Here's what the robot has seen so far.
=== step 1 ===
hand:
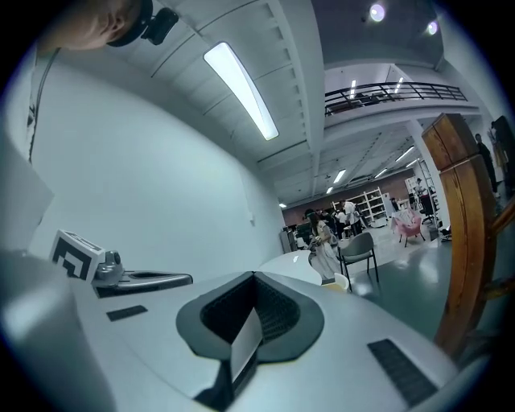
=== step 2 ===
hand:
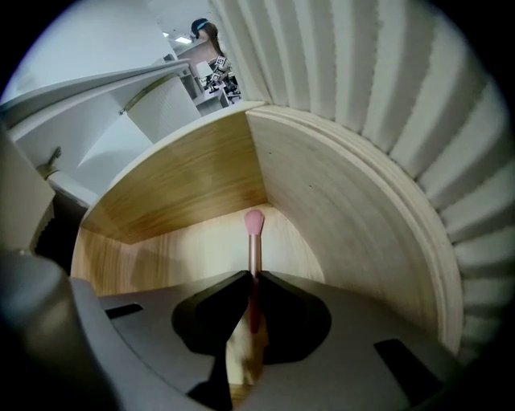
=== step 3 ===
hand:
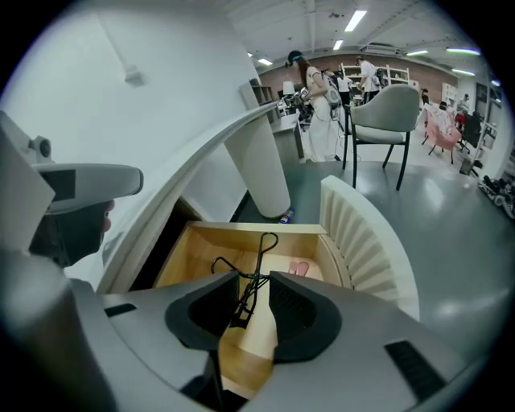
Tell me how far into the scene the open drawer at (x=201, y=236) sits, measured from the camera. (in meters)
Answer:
0.26 m.
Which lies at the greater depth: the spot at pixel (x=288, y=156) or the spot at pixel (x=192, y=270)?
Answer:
The spot at pixel (x=288, y=156).
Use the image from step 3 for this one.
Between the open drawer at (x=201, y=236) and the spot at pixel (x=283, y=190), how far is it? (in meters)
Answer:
0.70 m.
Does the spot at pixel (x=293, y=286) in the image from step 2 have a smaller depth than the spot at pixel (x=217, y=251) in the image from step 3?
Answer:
Yep.
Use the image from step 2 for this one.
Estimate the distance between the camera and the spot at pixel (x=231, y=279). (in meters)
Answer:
0.09 m.
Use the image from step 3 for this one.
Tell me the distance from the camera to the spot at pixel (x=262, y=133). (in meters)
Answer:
0.54 m.
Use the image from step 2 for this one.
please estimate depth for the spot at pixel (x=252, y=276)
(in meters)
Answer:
0.12 m.
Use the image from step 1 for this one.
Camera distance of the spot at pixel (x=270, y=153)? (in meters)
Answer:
2.31 m.
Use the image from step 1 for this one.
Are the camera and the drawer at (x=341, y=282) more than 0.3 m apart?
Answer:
Yep.
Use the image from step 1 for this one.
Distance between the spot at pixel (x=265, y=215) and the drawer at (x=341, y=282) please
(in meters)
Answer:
1.43 m.
